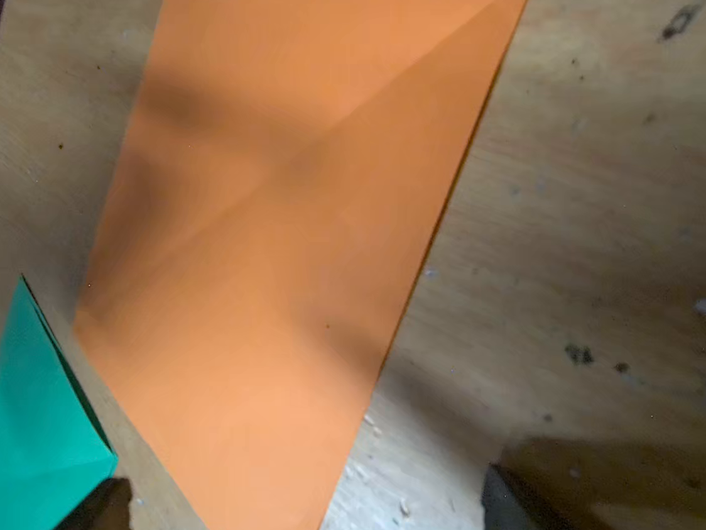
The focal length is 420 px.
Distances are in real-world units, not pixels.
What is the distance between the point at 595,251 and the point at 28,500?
1.069 feet

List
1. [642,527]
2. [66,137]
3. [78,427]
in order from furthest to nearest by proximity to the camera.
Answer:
[66,137]
[78,427]
[642,527]

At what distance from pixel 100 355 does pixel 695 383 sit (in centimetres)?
23.3

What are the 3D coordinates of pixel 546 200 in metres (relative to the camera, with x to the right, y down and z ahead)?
(0.043, -0.014, 0.103)

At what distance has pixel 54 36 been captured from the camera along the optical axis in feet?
0.977

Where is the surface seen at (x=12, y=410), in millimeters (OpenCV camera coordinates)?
(-243, 97, 272)

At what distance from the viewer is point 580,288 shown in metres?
0.098

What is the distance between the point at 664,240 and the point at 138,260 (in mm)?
198

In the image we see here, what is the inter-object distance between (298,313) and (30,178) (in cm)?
29.3

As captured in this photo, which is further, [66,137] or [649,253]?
[66,137]

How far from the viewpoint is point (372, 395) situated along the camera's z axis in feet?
0.400

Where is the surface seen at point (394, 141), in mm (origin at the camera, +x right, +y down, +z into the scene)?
(11, -34, 126)

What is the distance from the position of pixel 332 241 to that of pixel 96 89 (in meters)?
0.213

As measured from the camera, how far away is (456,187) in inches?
4.52

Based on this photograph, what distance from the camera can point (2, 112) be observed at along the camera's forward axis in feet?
1.182

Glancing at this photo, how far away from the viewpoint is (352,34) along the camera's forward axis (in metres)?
0.138

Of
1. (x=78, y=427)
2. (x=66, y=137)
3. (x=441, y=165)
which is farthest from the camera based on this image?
(x=66, y=137)

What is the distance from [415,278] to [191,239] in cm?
10.4

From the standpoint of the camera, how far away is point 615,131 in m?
0.098

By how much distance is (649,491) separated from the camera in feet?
0.293

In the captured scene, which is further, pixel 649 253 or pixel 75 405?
pixel 75 405

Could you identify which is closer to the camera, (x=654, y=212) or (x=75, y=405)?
(x=654, y=212)

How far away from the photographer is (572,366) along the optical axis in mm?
98
